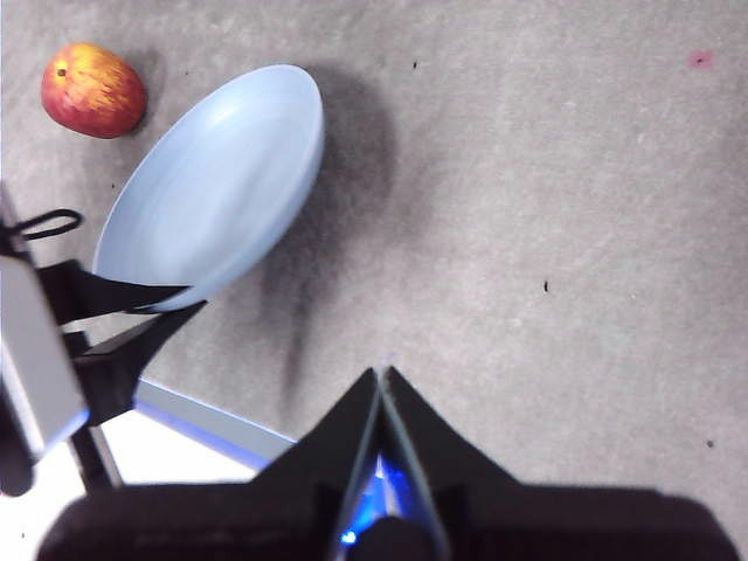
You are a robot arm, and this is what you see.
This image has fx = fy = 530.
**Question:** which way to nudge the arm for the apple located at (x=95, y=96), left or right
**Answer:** Left

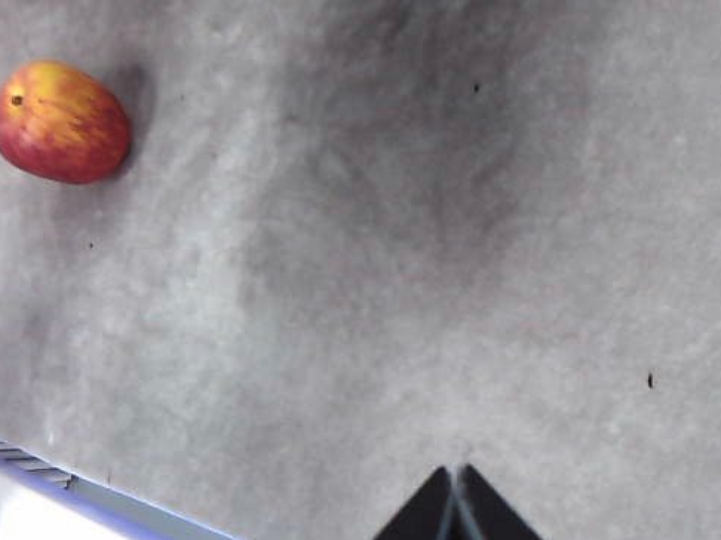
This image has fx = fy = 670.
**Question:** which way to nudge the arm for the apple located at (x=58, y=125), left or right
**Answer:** Left

